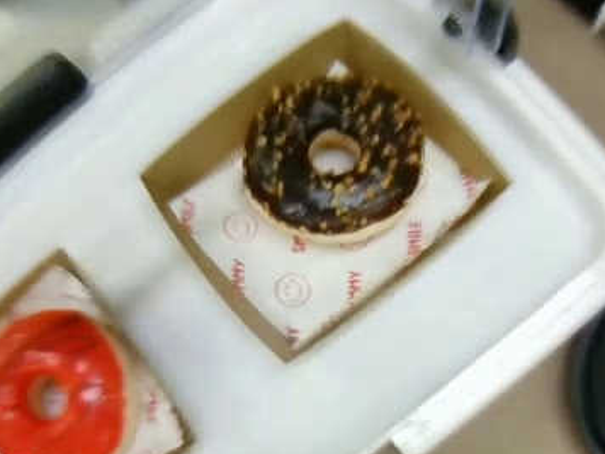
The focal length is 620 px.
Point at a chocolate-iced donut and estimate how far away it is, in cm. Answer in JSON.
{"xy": [359, 116], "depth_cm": 29.4}
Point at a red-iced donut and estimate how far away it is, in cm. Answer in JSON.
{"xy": [56, 397], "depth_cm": 30.4}
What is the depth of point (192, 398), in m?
0.321
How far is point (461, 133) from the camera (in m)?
0.293
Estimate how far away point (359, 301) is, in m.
0.291
